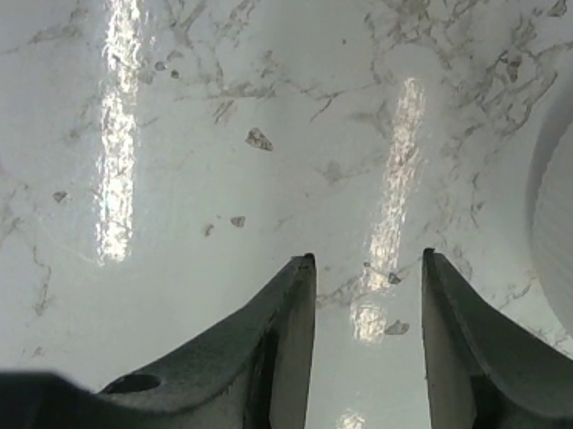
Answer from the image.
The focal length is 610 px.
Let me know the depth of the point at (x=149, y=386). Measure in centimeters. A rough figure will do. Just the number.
8

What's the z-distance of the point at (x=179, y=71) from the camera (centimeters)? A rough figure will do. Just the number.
22

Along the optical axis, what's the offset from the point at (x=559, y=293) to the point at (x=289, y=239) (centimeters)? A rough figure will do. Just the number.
3

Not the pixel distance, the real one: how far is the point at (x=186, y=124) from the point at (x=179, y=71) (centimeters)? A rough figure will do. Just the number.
2

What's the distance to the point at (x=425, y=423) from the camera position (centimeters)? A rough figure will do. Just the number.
29

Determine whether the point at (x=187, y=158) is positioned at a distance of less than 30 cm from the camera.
Yes

